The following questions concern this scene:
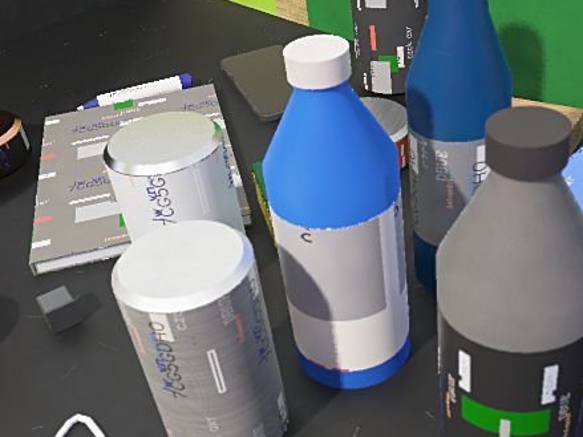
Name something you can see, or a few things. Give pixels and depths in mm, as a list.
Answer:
- bottle [452,92]: 406 mm
- marker [141,92]: 777 mm

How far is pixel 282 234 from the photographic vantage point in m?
0.39

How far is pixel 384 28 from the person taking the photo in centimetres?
68.2

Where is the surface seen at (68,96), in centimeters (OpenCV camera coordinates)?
(-22.8, -12.5, 81.9)

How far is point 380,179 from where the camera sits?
366mm

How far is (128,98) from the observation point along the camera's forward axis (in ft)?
2.54

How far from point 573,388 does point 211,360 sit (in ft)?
0.52

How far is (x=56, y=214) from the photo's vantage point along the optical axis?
0.61 m

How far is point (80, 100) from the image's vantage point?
0.81 m

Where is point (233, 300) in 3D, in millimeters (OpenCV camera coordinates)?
(-26, 37, 343)

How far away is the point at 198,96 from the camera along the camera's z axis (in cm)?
75.3

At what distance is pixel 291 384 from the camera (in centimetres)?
44.6
